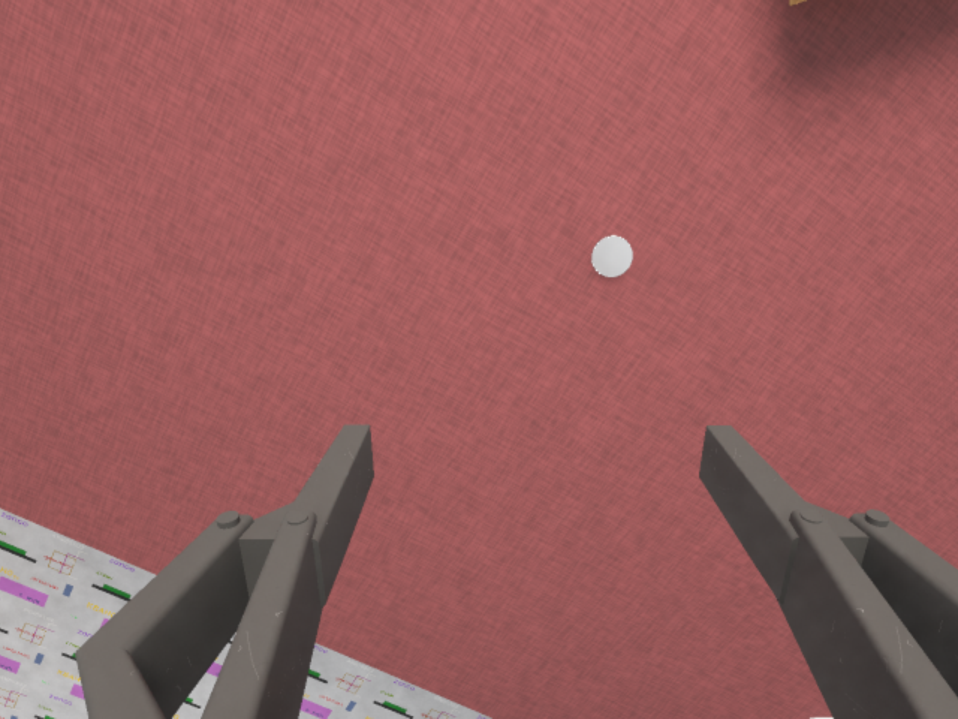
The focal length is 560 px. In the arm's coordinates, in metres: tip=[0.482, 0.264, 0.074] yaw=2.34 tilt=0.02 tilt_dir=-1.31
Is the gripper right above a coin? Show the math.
Coin: at (611, 256)
Spot straight below the gripper: (521, 314)
Gap right in the picture ≈ 0.050 m
Gap up in the picture ≈ 0.035 m
Picture right, in the arm's axes = (cos(yaw), sin(yaw)) = (cos(2.34), sin(2.34)) = (-0.696, 0.718)
Picture up, in the arm's axes = (-sin(yaw), cos(yaw)) = (-0.718, -0.696)
Move = gap right · picture right + gap up · picture up = 0.050 · (-0.696, 0.718) + 0.035 · (-0.718, -0.696) = (-0.060, 0.012) m
Goal = tip + move = (0.482, 0.264) + (-0.060, 0.012) = (0.422, 0.276) m
Distance to move = √((-0.060)² + 0.012²) = 0.061 m
Lined up (within 0.02 m)? 0.061 ≥ 0.02, so no
